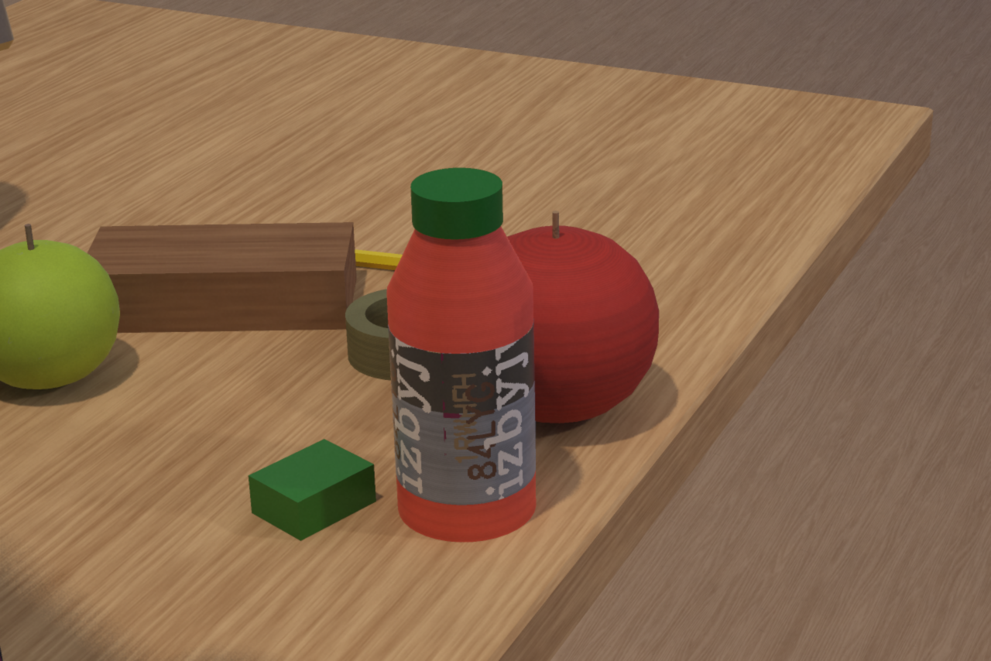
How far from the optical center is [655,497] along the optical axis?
2.301 ft

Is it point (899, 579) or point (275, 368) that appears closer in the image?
point (275, 368)

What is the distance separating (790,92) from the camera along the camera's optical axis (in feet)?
3.452

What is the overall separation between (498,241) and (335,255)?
0.196m

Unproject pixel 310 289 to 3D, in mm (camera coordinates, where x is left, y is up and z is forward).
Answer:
(78, 17, 786)

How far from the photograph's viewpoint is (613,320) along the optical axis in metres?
0.680

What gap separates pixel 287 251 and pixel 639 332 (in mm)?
184

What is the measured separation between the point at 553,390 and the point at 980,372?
2.035 meters

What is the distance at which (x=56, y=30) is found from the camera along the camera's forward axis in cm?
118.7

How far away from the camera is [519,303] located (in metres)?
0.615

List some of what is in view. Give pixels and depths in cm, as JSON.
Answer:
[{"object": "bottle", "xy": [462, 364], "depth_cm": 61.4}]

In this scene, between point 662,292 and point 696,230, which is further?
point 696,230

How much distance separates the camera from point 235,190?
93.9 cm

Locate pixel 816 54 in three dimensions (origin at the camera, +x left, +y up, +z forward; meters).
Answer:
(-0.663, 0.570, 3.884)

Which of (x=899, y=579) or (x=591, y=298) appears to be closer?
(x=591, y=298)

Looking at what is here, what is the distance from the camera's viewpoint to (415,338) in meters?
0.615

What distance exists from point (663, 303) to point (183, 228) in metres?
0.213

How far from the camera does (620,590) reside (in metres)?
2.151
